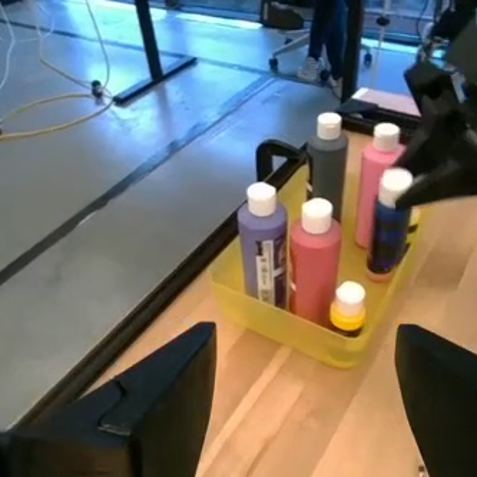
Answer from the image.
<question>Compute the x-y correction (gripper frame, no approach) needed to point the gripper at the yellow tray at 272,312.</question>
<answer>To line the gripper up with the yellow tray at 272,312 in its own frame, it should move 0.001 m left and 0.153 m down.</answer>
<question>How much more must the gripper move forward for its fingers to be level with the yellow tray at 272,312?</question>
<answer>The remaining forward travel before the fingers are even with the yellow tray at 272,312 is 0.329 m.</answer>
